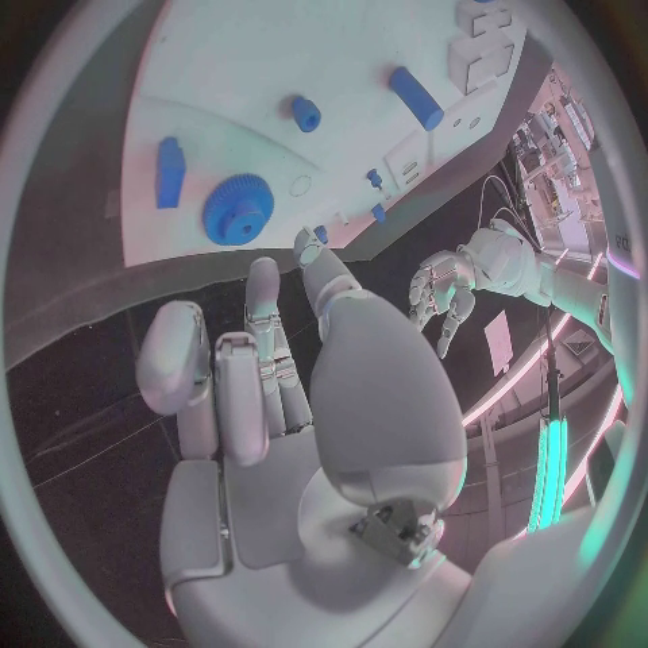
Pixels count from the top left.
Q1. Depth of the gear seen at (238, 208) from the viewer? Give it in cm. Leave out the unit.
A1. 11.5

Q2. What's the distance from my viewpoint to pixel (396, 213)? Give it in cm. Leave out the unit.
A2. 39.6

Q3. depth from camera for pixel (394, 293)
Give it in cm. Leave out the unit.
A3. 92.9

Q4. I want to know how far pixel (361, 124) is from the camera. Give it in cm. Leave out the unit.
A4. 11.6

